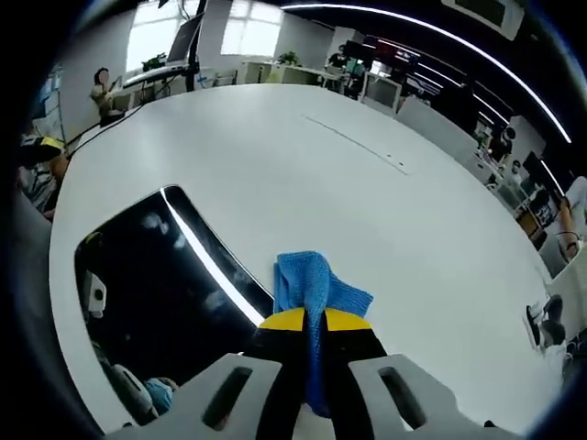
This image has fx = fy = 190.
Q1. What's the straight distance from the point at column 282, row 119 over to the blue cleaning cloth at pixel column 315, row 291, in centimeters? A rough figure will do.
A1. Estimated: 39 centimeters.

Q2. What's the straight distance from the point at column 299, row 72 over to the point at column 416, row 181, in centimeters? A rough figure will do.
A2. Estimated: 411 centimeters.

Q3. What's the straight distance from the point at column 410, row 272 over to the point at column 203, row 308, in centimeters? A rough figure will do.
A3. Estimated: 19 centimeters.

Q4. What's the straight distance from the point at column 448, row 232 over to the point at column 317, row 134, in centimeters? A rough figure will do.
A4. Estimated: 30 centimeters.

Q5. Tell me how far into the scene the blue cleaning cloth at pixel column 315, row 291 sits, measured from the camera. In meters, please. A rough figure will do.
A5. It's about 0.11 meters away.

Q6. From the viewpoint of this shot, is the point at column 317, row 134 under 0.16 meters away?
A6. No.

